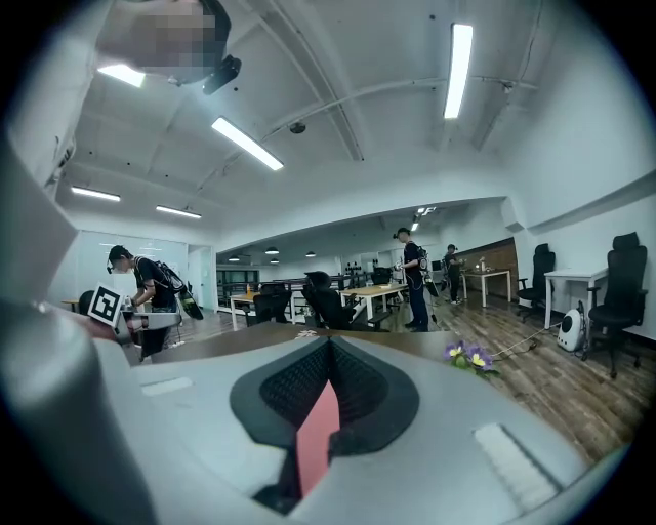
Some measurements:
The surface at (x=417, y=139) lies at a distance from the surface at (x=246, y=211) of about 4.55 m.
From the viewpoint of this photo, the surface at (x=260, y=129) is 1.97 m away.
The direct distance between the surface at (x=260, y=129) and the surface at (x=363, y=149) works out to 1.88 m.
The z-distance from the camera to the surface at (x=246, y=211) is 4.07 m.
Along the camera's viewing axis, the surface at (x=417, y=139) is 2.22 m out.
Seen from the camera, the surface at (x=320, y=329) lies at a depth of 0.88 m.
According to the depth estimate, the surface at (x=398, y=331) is 2.34 m from the camera.
